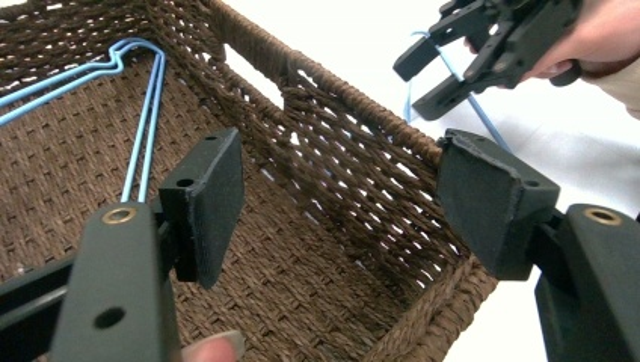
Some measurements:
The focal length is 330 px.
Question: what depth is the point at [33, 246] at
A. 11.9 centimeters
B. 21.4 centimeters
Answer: B

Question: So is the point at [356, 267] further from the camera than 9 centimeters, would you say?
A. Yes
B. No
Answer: A

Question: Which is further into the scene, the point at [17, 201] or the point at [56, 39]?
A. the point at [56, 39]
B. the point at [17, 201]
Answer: A

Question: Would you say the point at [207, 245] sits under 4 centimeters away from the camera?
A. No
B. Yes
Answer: A

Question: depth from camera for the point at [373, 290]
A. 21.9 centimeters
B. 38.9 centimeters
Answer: A

